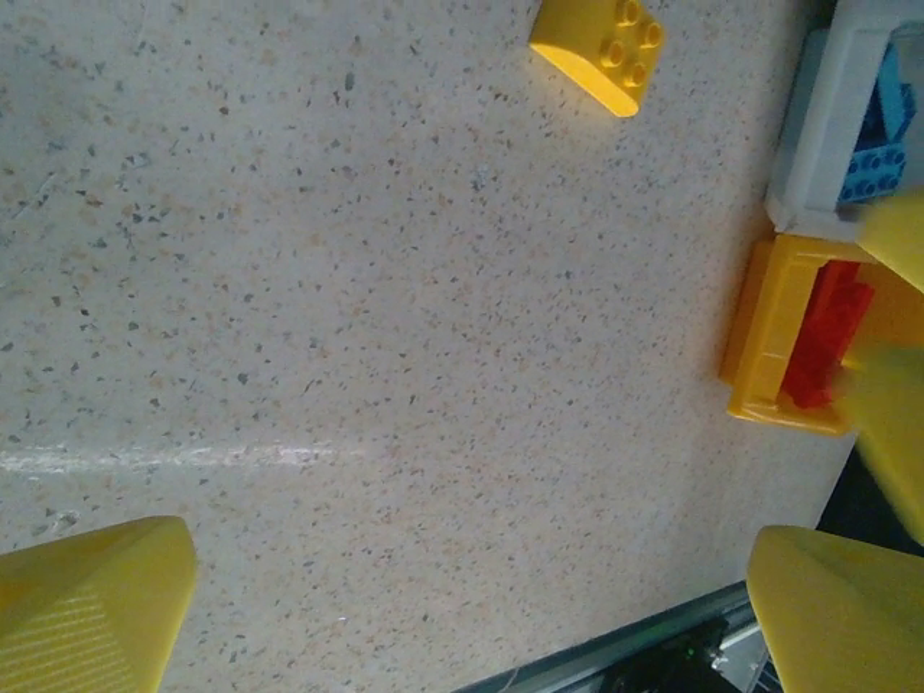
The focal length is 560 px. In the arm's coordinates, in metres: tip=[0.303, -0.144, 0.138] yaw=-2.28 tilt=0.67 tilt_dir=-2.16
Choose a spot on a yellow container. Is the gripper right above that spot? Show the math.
Yellow container: at (758, 340)
Spot straight below the gripper: (236, 332)
Offset right in the picture ≈ 0.291 m
Offset up in the picture ≈ -0.063 m
Picture right, in the arm's axes = (cos(yaw), sin(yaw)) = (cos(-2.28), sin(-2.28)) = (-0.651, -0.759)
Picture up, in the arm's axes = (-sin(yaw), cos(yaw)) = (0.759, -0.651)
Move = offset right · picture right + offset up · picture up = 0.291 · (-0.651, -0.759) + (-0.063) · (0.759, -0.651) = (-0.237, -0.180) m
Target = tip + move = (0.303, -0.144) + (-0.237, -0.180) = (0.066, -0.324) m
Distance to move = √((-0.237)² + (-0.180)²) = 0.298 m
Lined up (within 0.02 m)? 0.298 ≥ 0.02, so no
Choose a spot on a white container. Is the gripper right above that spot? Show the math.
White container: at (817, 137)
Spot straight below the gripper: (236, 332)
Offset right in the picture ≈ 0.300 m
Offset up in the picture ≈ 0.054 m
Picture right, in the arm's axes = (cos(yaw), sin(yaw)) = (cos(-2.28), sin(-2.28)) = (-0.651, -0.759)
Picture up, in the arm's axes = (-sin(yaw), cos(yaw)) = (0.759, -0.651)
Move = offset right · picture right + offset up · picture up = 0.300 · (-0.651, -0.759) + 0.054 · (0.759, -0.651) = (-0.154, -0.263) m
Target = tip + move = (0.303, -0.144) + (-0.154, -0.263) = (0.149, -0.407) m
Distance to move = √((-0.154)² + (-0.263)²) = 0.305 m
Lined up (within 0.02 m)? 0.305 ≥ 0.02, so no
